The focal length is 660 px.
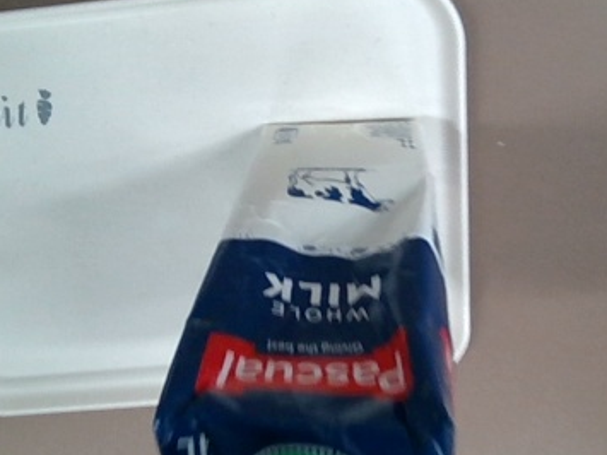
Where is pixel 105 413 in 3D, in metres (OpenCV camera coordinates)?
(-0.120, 0.113, 0.406)

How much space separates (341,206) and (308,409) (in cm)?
9.7

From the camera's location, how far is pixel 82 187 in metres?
0.336

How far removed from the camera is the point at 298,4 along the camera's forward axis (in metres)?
0.289

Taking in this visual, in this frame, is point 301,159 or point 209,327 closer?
point 209,327

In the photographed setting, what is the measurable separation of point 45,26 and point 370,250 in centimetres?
18.6

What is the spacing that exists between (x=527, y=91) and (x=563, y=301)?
0.403 ft

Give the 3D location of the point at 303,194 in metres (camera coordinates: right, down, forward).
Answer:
(0.000, -0.012, 0.251)

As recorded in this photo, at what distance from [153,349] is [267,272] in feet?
0.644

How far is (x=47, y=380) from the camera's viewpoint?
395 millimetres

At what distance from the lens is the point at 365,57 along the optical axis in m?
0.296

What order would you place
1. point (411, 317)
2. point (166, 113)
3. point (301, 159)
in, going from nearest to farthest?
point (411, 317) < point (301, 159) < point (166, 113)

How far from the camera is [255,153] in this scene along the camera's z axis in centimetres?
32.1

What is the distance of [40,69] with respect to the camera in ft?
1.017

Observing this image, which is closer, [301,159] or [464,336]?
[301,159]

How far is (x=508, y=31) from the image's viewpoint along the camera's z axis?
11.45 inches

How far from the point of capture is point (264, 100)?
1.013ft
